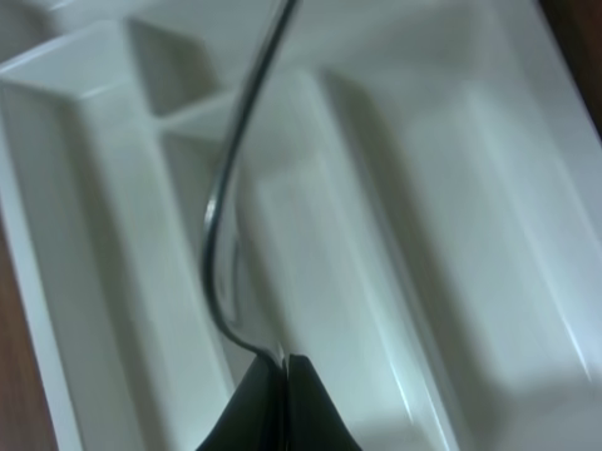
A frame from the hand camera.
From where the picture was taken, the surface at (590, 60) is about 0.259 m away.
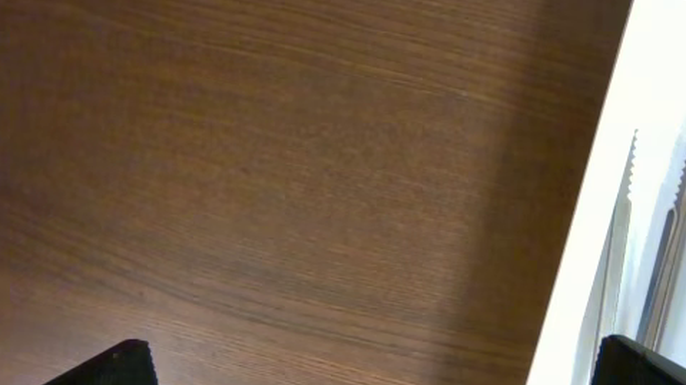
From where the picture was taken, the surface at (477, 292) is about 0.279 m away.
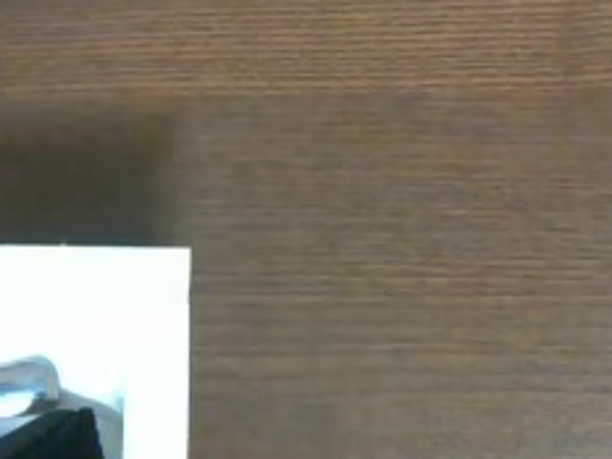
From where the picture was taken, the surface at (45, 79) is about 0.330 m away.
